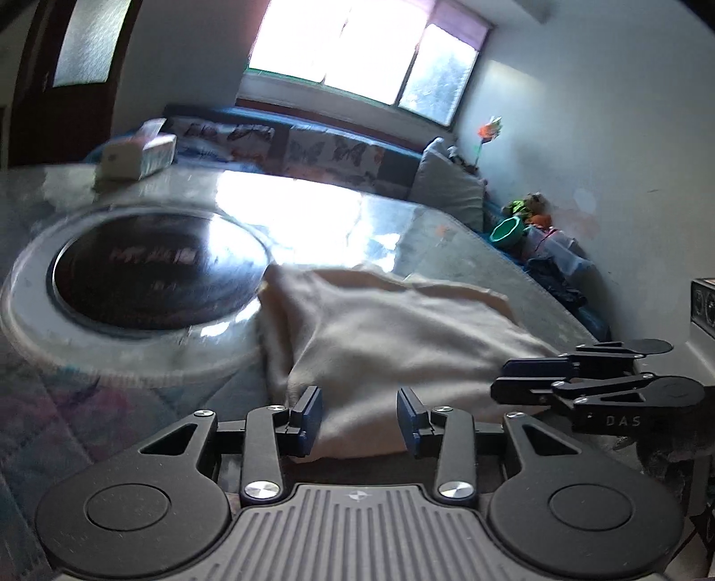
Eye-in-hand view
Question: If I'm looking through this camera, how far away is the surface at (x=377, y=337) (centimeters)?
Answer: 23 centimeters or so.

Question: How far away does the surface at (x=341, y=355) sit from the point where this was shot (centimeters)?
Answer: It's about 20 centimeters away.

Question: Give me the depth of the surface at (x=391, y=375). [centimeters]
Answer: The depth is 21 centimeters.

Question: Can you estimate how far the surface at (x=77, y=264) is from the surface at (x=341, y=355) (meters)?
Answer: I'd say 0.25 meters.

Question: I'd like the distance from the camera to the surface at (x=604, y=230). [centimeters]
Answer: Looks like 165 centimeters.

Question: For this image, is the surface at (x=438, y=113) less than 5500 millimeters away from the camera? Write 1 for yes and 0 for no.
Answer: 1

